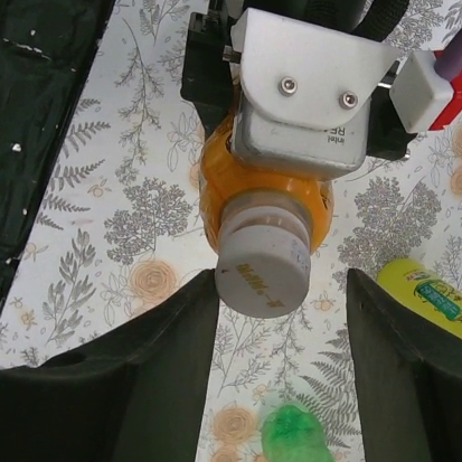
If a pan meant to centre the yellow bottle at [412, 284] went the right way but far too far, which edge of the view would the yellow bottle at [412, 284] drift toward, left or right?

left

Putting the yellow bottle at [412, 284] into the spot the green bottle at [294, 446] currently occupies means moving it which way in the image, left or right?

left

Sorting items by how far they are from the camera, closest first, does the yellow bottle at [412, 284] come after the orange bottle at [267, 217]?

yes

